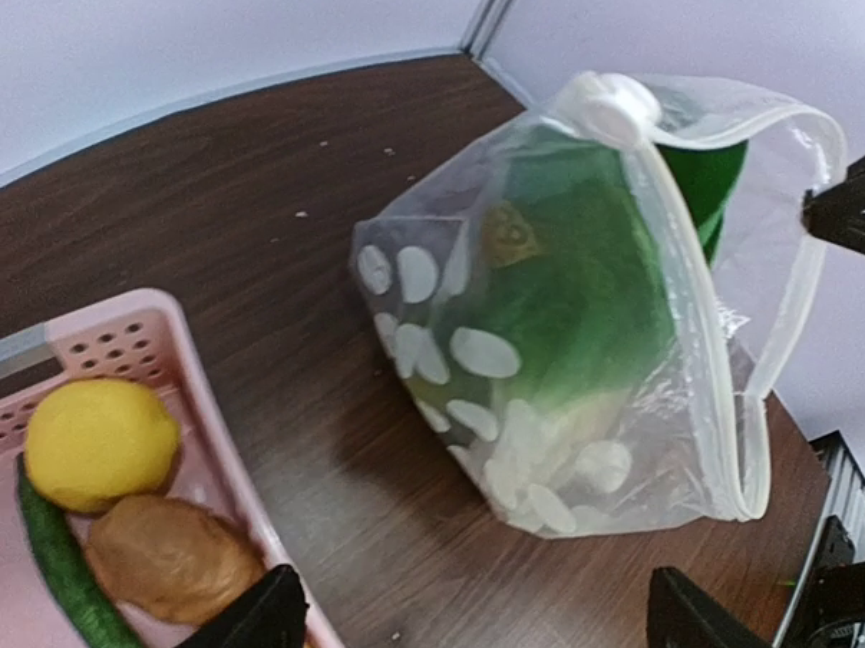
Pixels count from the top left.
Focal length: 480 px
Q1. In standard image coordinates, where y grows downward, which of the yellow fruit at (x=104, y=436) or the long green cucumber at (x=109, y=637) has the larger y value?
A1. the long green cucumber

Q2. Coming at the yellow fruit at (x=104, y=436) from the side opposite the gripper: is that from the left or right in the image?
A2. left

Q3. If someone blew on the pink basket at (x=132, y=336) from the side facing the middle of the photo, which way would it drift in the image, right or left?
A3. left

